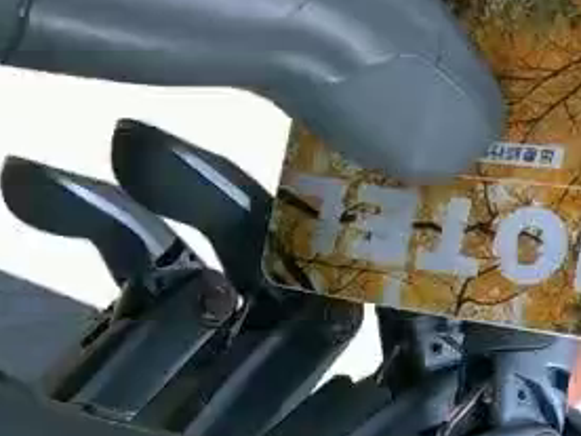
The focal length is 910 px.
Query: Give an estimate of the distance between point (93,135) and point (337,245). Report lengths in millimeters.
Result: 303 millimetres
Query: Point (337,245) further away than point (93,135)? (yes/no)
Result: no
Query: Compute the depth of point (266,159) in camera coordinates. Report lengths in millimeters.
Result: 475 millimetres
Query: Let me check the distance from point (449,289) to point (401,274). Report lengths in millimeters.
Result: 7 millimetres
